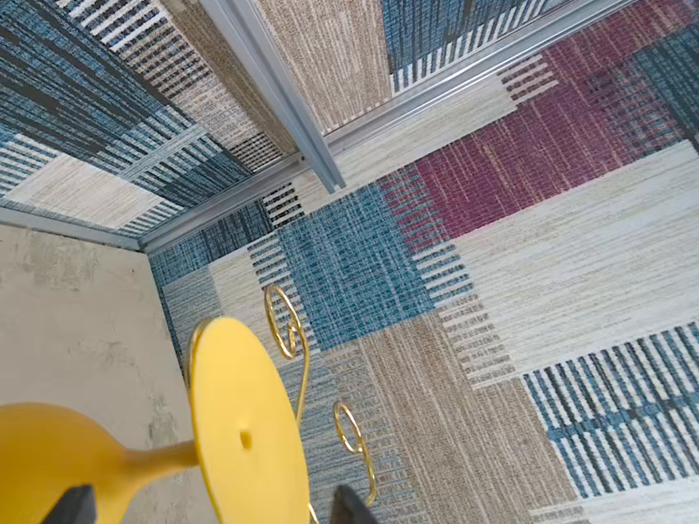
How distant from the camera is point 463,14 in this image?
64.1 cm

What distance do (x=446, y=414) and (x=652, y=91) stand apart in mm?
504

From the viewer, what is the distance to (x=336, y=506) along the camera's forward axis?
98 mm

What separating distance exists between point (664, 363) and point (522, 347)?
0.498 ft

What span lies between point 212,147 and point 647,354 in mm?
637

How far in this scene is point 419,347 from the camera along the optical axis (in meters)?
0.778

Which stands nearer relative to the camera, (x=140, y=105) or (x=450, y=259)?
(x=140, y=105)

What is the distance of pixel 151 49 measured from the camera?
1.374 feet

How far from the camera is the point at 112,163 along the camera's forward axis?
0.556 m

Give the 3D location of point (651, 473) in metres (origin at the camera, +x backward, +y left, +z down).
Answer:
(-0.729, -0.359, 0.250)

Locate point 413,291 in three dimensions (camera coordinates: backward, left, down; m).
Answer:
(-0.786, -0.088, 0.042)

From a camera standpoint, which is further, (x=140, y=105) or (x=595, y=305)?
(x=595, y=305)

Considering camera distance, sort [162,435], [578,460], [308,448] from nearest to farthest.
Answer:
[162,435], [578,460], [308,448]

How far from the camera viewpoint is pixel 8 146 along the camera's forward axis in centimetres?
42.1

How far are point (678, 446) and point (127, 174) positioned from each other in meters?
0.793

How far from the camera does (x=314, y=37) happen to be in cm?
53.1

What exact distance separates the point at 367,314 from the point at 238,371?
0.646 m

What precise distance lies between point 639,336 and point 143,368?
686mm

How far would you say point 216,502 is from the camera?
0.369 ft

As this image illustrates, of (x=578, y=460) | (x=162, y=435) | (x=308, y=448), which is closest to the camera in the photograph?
(x=162, y=435)

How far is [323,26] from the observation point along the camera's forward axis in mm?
520

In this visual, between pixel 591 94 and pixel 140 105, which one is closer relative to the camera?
pixel 140 105

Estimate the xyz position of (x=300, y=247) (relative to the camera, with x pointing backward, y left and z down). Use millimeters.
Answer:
(-818, 94, -24)
